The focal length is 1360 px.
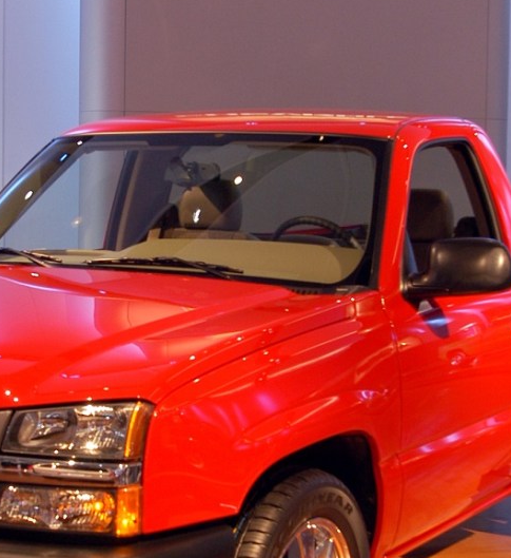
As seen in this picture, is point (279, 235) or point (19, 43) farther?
point (19, 43)

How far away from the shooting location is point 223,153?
4.23m

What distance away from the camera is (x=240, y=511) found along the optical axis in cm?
316

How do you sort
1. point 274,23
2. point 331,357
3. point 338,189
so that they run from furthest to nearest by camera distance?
point 274,23
point 338,189
point 331,357

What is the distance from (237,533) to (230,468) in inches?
8.5

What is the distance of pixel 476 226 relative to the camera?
15.5 ft

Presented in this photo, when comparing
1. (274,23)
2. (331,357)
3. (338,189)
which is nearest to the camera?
(331,357)

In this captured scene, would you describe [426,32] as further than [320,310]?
Yes

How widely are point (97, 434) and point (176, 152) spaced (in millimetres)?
1656

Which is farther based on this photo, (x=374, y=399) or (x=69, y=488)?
(x=374, y=399)

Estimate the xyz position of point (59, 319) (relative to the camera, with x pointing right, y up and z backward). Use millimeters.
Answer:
(-470, -96, -3240)

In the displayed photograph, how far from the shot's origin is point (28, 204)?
4.39 meters

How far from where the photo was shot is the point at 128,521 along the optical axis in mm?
2827

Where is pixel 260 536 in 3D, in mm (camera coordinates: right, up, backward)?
(10, -585, -3146)

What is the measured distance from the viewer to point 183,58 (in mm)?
9699

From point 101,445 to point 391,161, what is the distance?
1.55 metres

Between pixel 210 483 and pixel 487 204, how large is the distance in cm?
205

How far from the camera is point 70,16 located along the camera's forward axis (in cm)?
1053

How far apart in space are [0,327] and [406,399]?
1.18 m

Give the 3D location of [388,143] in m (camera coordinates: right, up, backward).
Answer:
(0.40, 0.41, -4.10)

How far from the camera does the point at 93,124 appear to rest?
4.70 m

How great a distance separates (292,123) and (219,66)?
5643 millimetres

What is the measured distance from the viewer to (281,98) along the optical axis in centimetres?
1000
